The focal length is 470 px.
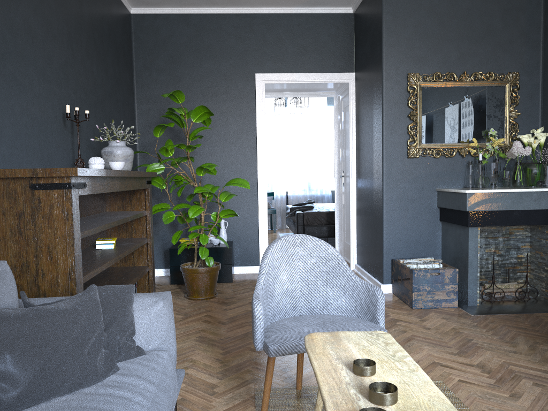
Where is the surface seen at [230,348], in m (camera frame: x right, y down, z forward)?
(-0.28, 0.88, 3.10)

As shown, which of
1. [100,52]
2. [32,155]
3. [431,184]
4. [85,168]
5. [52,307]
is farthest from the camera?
[431,184]

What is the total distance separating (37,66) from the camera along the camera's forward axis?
286 cm

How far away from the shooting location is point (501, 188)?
419 centimetres

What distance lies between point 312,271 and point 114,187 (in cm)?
137

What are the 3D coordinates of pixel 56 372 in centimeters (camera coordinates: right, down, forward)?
(-68, 49, 147)

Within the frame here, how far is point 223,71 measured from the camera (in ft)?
17.6

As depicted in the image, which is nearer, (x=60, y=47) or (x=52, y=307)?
(x=52, y=307)

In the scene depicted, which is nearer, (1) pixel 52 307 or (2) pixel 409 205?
(1) pixel 52 307

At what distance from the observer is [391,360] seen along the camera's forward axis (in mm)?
1432

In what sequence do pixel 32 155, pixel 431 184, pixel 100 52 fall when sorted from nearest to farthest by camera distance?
pixel 32 155 < pixel 100 52 < pixel 431 184

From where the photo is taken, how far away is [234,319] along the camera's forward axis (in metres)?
3.73

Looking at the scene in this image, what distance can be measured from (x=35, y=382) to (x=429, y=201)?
3773 mm

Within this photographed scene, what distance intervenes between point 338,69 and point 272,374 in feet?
13.5

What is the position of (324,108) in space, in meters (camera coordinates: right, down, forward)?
(1.06, -2.19, 9.97)

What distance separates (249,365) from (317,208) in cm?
498

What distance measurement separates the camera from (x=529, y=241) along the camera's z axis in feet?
14.7

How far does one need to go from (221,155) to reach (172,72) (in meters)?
1.07

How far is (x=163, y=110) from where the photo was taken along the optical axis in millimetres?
5353

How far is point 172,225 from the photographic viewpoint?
546 centimetres

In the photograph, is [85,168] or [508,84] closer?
[85,168]

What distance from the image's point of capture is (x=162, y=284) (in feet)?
16.5

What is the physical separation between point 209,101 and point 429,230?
277 cm
